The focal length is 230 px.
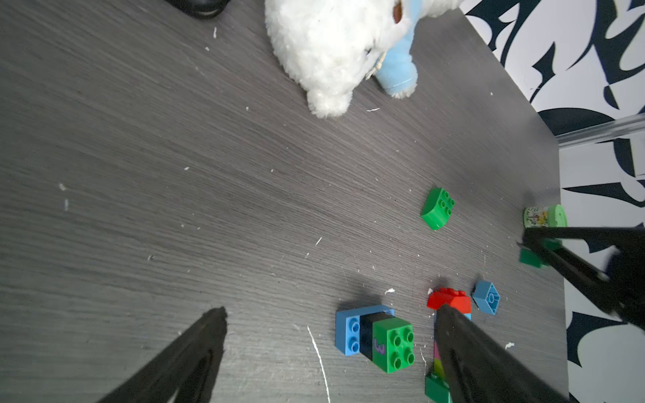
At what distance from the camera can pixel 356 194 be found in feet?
0.860

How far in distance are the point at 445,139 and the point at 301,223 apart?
28.5 centimetres

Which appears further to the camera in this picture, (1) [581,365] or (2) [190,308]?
(1) [581,365]

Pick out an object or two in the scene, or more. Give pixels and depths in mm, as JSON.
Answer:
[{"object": "teddy bear", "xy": [331, 45], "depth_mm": 176}]

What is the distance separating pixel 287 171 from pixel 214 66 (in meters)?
0.107

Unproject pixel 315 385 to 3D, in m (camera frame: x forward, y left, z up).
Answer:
(0.210, 0.012, -0.167)

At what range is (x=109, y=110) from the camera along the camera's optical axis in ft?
0.523

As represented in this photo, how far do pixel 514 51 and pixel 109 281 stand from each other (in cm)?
80.1

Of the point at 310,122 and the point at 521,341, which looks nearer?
the point at 310,122

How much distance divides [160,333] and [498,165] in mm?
568

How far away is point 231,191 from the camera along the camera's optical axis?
0.194 metres

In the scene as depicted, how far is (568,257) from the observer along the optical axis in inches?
8.63

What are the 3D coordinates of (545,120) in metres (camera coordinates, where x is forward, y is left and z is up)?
(0.682, -0.657, 0.209)

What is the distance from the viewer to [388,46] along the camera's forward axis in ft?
0.642

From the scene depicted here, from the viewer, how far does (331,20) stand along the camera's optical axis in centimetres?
16.6

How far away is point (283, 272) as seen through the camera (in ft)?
0.682

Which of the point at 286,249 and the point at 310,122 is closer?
the point at 286,249

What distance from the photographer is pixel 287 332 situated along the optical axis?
20.3cm
